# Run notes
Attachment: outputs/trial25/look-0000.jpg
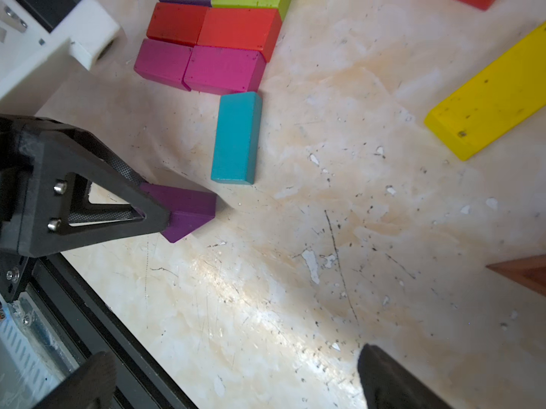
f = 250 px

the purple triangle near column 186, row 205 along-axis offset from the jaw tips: 10.7cm
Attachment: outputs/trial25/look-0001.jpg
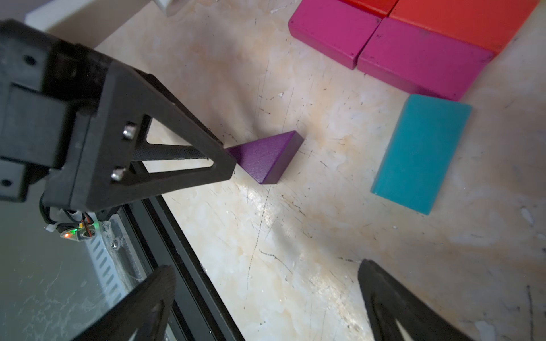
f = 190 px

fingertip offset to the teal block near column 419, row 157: Right by 8.8cm, then up by 4.2cm, then forward by 3.8cm
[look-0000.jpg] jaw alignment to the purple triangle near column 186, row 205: Left by 3.7cm, then up by 1.2cm
